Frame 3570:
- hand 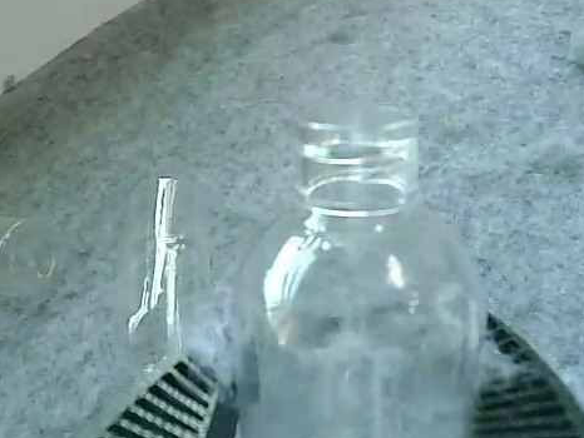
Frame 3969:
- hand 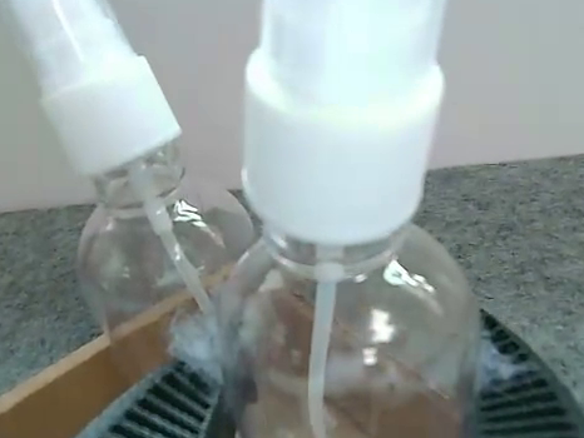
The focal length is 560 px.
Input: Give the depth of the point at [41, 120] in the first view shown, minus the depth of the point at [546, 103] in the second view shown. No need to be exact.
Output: 14 cm.
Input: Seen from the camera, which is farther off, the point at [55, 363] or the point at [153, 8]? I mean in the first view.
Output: The point at [153, 8].
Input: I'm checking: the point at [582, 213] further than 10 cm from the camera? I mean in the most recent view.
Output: Yes.
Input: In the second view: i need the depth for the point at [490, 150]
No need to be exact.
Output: 28 cm.
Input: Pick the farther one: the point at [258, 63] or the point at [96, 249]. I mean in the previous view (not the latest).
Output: The point at [258, 63].
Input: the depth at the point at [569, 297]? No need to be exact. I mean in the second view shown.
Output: 21 cm.
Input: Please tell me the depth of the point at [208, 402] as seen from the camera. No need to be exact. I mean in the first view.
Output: 10 cm.
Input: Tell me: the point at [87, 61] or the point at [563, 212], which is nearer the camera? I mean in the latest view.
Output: The point at [87, 61].
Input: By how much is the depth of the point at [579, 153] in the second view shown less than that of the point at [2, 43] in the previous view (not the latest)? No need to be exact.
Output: 16 cm.
